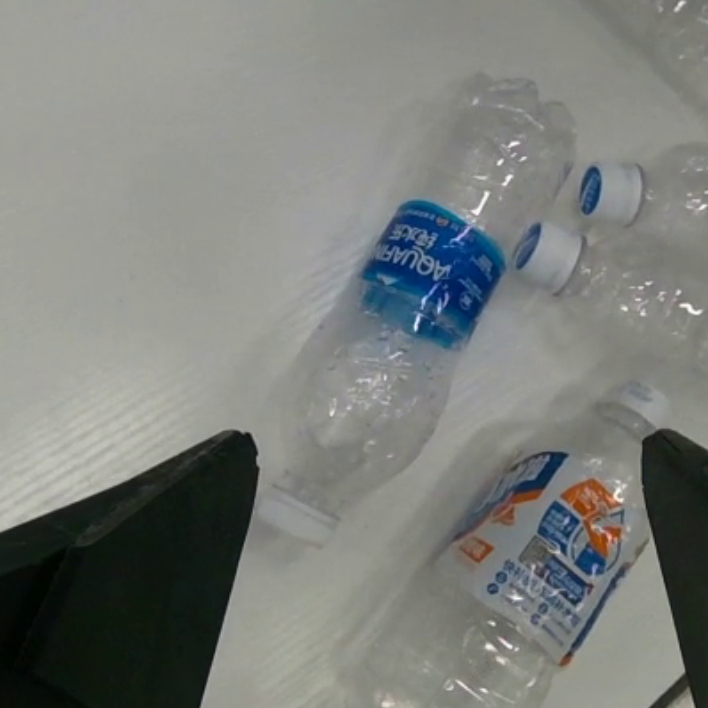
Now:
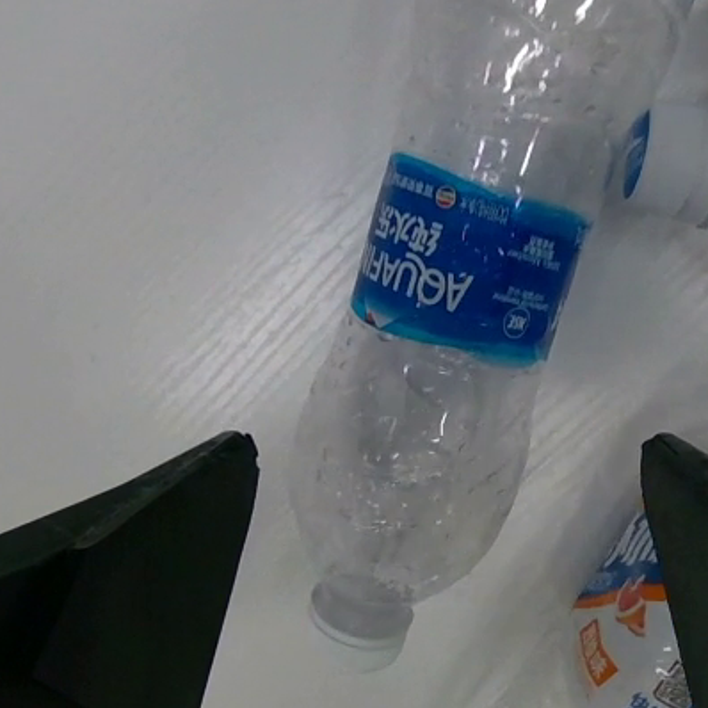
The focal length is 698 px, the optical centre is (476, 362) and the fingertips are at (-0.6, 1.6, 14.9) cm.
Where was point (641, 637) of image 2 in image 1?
[511, 526]
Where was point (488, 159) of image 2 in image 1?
[466, 210]
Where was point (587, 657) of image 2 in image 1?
[469, 550]
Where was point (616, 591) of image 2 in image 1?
[488, 513]
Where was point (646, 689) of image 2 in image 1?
[514, 556]
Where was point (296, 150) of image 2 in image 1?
[317, 204]
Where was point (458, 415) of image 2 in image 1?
[413, 359]
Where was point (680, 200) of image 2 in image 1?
[550, 273]
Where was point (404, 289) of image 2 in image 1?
[408, 264]
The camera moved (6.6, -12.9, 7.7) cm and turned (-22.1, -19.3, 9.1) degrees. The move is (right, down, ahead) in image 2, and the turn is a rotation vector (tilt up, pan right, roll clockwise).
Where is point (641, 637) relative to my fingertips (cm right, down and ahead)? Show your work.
In image 1: (511, 526)
Lens distortion: small
Corrected for the turn = (511, 526) rotated by (22.1, 19.3, -9.1) degrees = (766, 225)
Disparity in y = 225 - 637 = -412 px
Pixels from centre = 225 - 362 = -137 px
Depth = (focal length · move down - pixels from centre · move ahead) / disparity = (698 · (-12.9) - (-137) · 7.7) / (-412) = (-9004.2 - (-1054.9)) / (-412) = -7949.3 / (-412) = 19.3 cm
Right of the camera = (x - centre x) · depth / focal length = (641 - 476) · 19.3 / 698 = 4.6 cm
Down from the camera = (y - centre y) · depth / focal length = (637 - 362) · 19.3 / 698 = 7.6 cm
From the fingertips = (right, down, depth) - fingertips = (4.6, 7.6, 19.3) - (-0.6, 1.6, 14.9) = (5.2, 6.0, 4.4) cm
Is that point where the fingertips would close? no
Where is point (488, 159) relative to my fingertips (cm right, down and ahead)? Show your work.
In image 1: (466, 210)
Lens distortion: small
Corrected for the turn = (466, 210) rotated by (22.1, 19.3, -9.1) degrees = (677, -152)
Disparity in y = -152 - 159 = -311 px
Pixels from centre = -152 - 362 = -514 px
Depth = (focal length · move down - pixels from centre · move ahead) / disparity = (698 · (-12.9) - (-514) · 7.7) / (-311) = (-9004.2 - (-3957.8)) / (-311) = -5046.4 / (-311) = 16.2 cm
Right of the camera = (x - centre x) · depth / focal length = (488 - 476) · 16.2 / 698 = 0.3 cm
Down from the camera = (y - centre y) · depth / focal length = (159 - 362) · 16.2 / 698 = -4.7 cm
From the fingertips = (right, down, depth) - fingertips = (0.3, -4.7, 16.2) - (-0.6, 1.6, 14.9) = (0.9, -6.3, 1.3) cm
Is that point where the fingertips would close? no
